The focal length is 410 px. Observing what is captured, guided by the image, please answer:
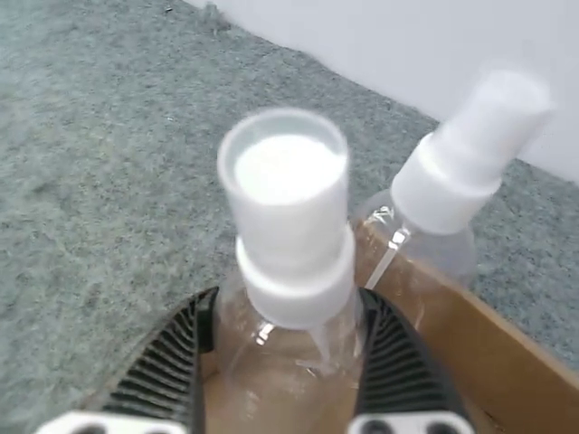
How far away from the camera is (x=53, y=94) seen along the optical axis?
11.17 inches

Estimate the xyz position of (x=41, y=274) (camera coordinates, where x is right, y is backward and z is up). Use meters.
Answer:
(-0.125, -0.198, -0.028)

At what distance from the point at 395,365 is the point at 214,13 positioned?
386 mm

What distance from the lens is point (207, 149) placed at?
0.885 feet

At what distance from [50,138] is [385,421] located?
0.263m

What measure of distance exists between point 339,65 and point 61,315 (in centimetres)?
28.9

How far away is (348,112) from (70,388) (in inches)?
9.86

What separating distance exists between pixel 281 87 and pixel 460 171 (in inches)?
9.90

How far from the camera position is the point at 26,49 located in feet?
1.027

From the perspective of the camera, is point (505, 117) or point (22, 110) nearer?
point (505, 117)

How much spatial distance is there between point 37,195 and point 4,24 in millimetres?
203

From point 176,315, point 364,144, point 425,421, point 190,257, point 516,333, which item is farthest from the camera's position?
point 364,144

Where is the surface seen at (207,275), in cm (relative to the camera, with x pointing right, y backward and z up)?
(-4.7, -21.1, -3.0)

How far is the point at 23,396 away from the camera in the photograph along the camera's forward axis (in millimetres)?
164

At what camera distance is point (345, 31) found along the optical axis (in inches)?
13.52

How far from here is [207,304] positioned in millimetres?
112

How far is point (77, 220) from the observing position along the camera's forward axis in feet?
0.725

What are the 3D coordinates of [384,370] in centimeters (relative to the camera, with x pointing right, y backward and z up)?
(1.9, -9.1, -3.4)

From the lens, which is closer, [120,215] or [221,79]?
[120,215]

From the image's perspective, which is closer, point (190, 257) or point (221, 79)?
point (190, 257)

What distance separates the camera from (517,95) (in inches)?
3.42

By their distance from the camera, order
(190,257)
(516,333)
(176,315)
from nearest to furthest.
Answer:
1. (176,315)
2. (516,333)
3. (190,257)

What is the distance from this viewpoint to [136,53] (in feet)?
1.076
